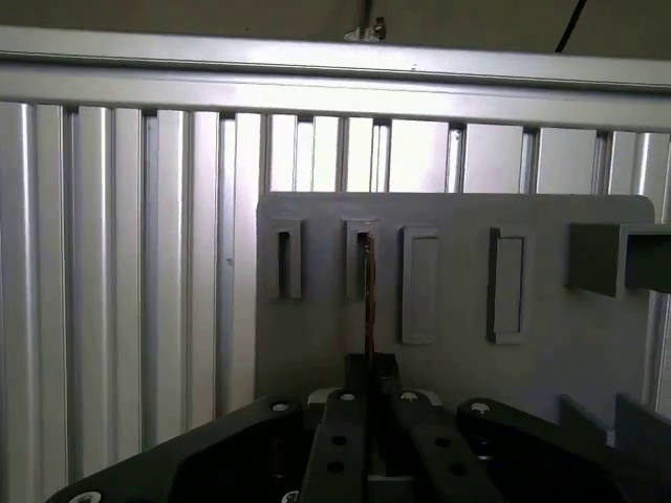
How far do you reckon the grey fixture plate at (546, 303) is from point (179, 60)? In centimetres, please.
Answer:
distance from the grey fixture plate at (546, 303) to point (179, 60) is roughly 22.4 centimeters
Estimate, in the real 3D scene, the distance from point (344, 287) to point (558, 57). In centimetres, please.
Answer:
The vector from point (344, 287) to point (558, 57) has a length of 16.3 centimeters.
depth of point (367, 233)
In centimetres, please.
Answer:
Point (367, 233) has a depth from the camera of 19.2 centimeters.
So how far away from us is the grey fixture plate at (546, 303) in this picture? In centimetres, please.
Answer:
Measured from the camera, the grey fixture plate at (546, 303) is 21.4 centimeters away.
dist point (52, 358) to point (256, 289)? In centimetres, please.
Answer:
The 3D distance between point (52, 358) and point (256, 289) comes to 11.7 centimeters.
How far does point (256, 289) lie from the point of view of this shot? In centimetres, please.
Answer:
In camera coordinates, point (256, 289) has a depth of 21.3 centimeters.
